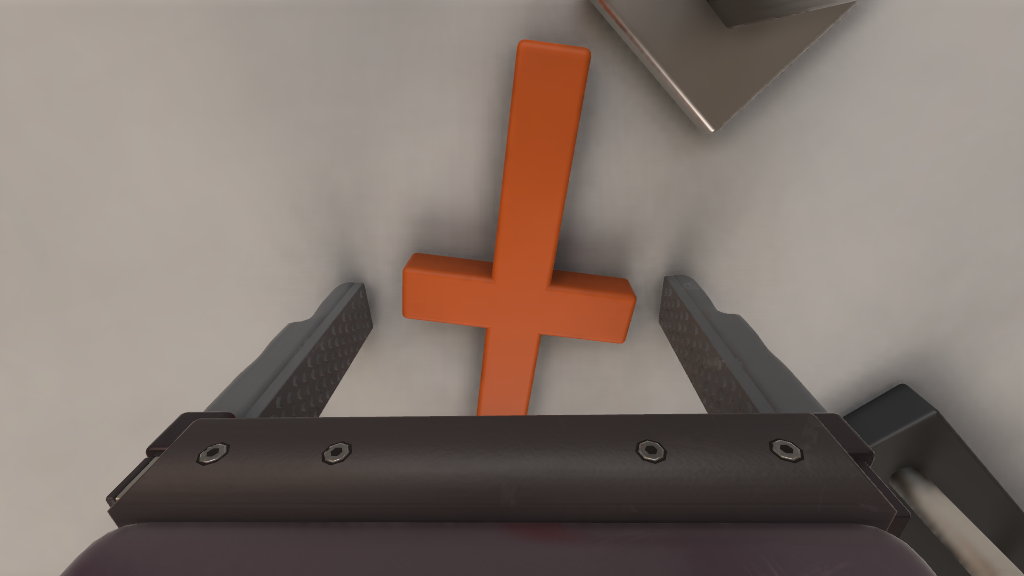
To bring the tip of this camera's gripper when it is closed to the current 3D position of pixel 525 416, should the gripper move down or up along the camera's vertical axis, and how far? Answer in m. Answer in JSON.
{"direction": "down", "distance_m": 0.017}

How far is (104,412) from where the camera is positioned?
7.73 inches

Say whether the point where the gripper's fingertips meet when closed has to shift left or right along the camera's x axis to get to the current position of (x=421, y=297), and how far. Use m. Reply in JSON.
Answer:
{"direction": "left", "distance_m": 0.031}

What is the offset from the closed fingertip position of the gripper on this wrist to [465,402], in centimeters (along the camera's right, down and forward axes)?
(-2.1, 4.4, 2.4)

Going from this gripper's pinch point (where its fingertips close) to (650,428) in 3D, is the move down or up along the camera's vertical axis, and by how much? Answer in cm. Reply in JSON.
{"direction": "down", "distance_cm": 1.8}

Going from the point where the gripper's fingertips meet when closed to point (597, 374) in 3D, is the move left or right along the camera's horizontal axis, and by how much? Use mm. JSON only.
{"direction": "right", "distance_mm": 35}

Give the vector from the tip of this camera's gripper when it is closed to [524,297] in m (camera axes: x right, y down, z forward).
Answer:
(0.004, -0.002, -0.018)

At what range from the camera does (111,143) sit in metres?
0.143

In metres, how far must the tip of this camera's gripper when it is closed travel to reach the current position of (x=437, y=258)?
0.033

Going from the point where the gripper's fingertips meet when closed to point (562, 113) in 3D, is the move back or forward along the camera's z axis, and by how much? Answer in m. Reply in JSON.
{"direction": "back", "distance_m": 0.044}

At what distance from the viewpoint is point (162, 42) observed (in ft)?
0.424

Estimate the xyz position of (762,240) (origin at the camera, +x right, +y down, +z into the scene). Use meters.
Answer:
(0.088, -0.017, 0.151)

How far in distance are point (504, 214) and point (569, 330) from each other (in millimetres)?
47

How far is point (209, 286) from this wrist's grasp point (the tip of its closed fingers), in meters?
0.117

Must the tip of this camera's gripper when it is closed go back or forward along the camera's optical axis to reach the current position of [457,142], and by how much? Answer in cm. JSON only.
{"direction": "back", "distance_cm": 2.4}

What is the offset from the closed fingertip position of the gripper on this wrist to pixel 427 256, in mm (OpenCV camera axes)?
(-30, -17, -11)

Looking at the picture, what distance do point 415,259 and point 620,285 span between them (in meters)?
0.072

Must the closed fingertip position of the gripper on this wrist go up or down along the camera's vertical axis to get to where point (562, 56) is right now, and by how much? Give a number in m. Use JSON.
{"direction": "up", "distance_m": 0.066}

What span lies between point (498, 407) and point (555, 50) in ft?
0.403

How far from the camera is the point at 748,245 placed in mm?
152
